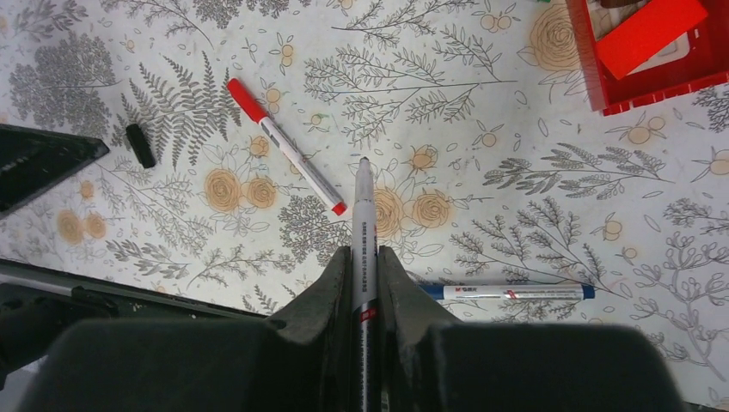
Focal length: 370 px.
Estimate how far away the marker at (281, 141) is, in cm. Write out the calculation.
Real size ≈ 14.1 cm
Opposite edges: (230, 81), (342, 212)
Apparent size = √((342 - 230)² + (212 - 81)²) = 172 px
Depth = focal length × real size / apparent size = 370 × 14.1 / 172 = 30.3 cm
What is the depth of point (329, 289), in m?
0.099
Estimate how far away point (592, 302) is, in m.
0.254
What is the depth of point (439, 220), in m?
0.278
